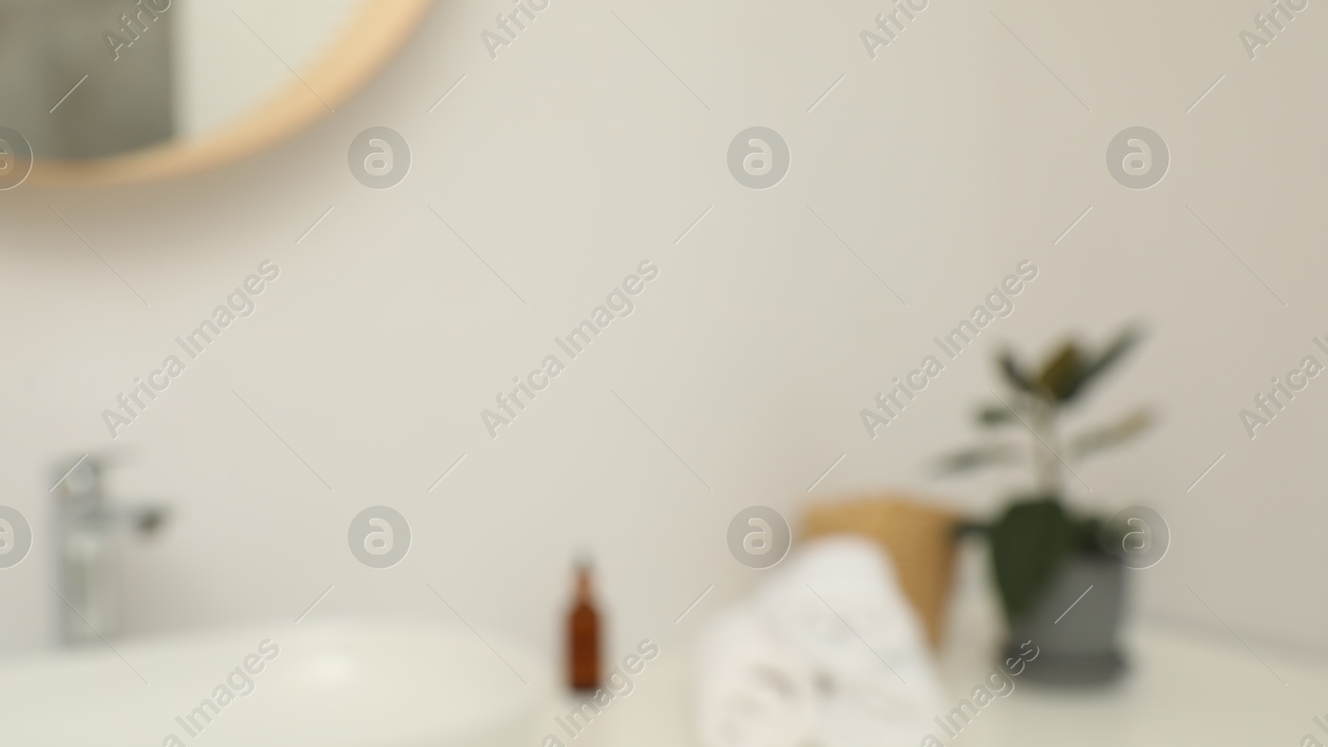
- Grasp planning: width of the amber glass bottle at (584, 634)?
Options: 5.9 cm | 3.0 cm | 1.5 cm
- 3.0 cm
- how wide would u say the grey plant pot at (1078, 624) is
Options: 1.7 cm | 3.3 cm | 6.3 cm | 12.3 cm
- 12.3 cm
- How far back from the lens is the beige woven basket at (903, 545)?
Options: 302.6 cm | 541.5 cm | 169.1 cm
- 169.1 cm
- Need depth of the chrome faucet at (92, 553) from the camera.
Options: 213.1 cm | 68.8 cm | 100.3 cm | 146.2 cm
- 146.2 cm
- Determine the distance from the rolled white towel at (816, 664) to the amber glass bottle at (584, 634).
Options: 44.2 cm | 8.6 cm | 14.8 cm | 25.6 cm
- 25.6 cm
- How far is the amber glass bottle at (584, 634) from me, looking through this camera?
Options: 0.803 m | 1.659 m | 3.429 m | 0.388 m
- 1.659 m
